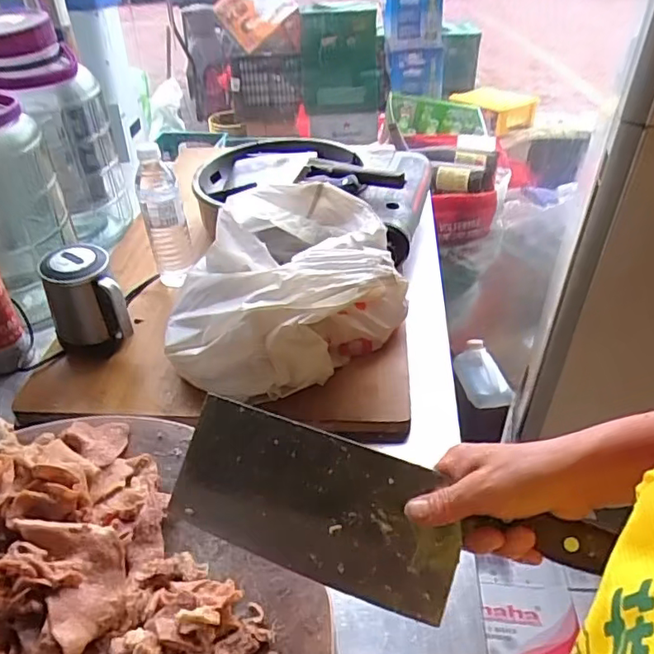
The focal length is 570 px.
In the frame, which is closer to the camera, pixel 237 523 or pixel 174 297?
pixel 237 523

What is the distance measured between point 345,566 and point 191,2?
8.714ft

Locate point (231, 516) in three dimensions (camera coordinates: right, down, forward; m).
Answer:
(-0.071, 0.142, 0.414)

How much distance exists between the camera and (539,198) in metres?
2.179

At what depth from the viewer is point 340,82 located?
5.308ft

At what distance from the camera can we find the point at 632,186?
1.149 m

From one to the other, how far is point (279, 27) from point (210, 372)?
2.114 meters

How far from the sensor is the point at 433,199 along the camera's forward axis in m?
1.483

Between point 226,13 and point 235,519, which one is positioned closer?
point 235,519

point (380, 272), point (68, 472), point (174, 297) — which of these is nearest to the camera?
point (68, 472)

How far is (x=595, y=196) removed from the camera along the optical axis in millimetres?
1177

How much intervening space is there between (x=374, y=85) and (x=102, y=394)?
65.10 inches

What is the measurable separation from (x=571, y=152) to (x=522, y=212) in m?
0.366

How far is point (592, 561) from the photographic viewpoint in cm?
36.1

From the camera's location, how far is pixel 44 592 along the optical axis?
0.379m

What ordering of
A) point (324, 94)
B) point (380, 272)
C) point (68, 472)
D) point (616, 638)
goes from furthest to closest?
1. point (324, 94)
2. point (380, 272)
3. point (68, 472)
4. point (616, 638)

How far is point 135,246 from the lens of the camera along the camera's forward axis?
1015 millimetres

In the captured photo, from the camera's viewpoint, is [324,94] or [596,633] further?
[324,94]

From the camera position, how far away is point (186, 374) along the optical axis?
684 millimetres

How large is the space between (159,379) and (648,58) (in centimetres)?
98.0

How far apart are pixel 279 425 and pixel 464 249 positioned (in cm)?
131.6

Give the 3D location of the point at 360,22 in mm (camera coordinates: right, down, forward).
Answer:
(96, -883, 1696)

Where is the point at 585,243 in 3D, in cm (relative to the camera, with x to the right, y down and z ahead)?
(55.7, -17.9, 124.8)
